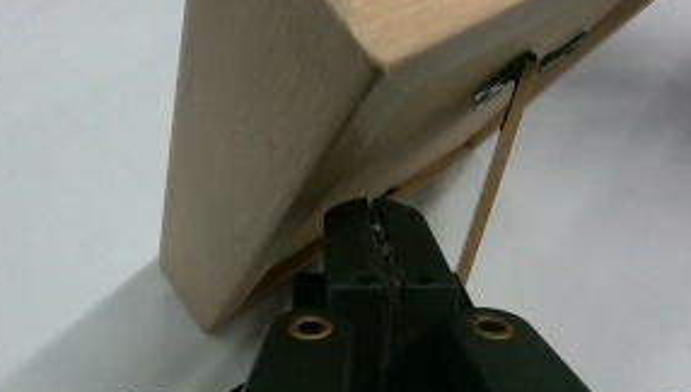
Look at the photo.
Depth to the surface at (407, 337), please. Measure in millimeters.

About 78 mm from the camera.

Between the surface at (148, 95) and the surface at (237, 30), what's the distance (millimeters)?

approx 157 mm

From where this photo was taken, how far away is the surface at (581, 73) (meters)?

Roughly 0.245 m from the viewpoint.

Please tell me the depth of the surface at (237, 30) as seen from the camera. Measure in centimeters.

It's roughly 6.6 cm from the lens.

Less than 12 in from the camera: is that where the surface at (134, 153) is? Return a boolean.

True

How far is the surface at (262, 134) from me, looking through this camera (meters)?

Close to 0.074 m.

